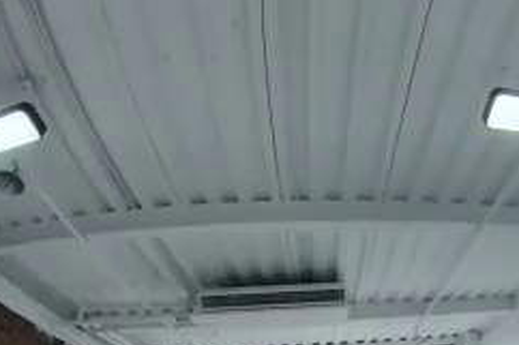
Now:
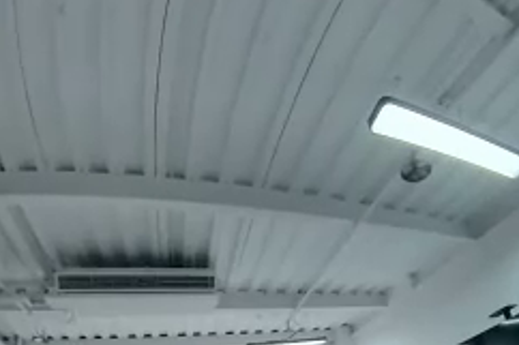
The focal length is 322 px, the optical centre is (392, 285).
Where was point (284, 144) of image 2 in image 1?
[402, 156]
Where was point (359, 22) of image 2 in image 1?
[455, 25]
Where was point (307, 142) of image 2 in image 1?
[424, 150]
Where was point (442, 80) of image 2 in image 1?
out of view
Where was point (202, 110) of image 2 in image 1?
[322, 134]
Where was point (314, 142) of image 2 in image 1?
[430, 150]
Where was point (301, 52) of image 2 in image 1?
[405, 65]
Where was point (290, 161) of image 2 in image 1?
[410, 171]
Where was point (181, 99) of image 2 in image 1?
[301, 127]
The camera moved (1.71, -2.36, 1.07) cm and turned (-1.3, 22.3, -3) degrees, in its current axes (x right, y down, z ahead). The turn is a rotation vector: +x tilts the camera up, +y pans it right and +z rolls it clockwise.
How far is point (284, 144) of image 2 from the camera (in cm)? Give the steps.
Same point in image 1: (402, 156)
Lens distortion: too large to triangulate
Estimated depth ≈ 202.1 cm
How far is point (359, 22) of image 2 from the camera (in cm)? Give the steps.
Same point in image 1: (455, 25)
Lens distortion: too large to triangulate
Estimated depth ≈ 142.7 cm
